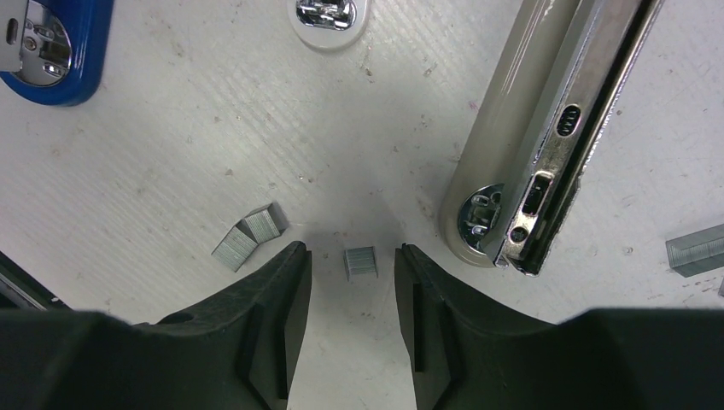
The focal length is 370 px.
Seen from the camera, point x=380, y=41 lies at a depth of 129mm.
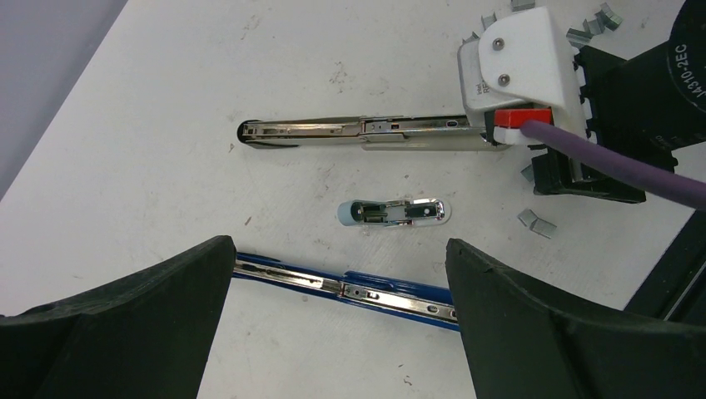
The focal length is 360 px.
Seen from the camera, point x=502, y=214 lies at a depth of 341mm.
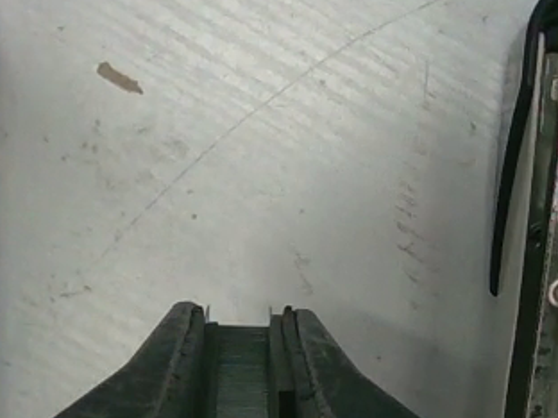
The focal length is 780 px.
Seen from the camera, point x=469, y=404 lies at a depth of 180mm.
